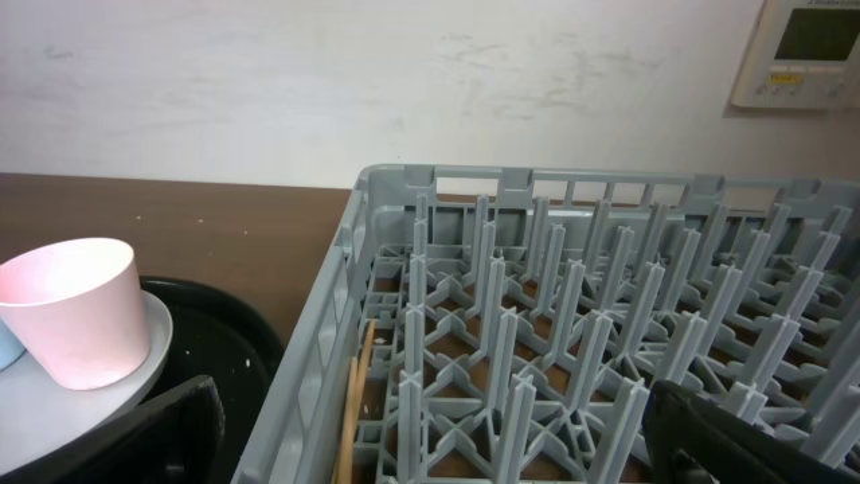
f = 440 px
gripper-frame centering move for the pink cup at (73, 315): left: 0.210 m / down: 0.075 m
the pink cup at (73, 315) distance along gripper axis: 0.140 m
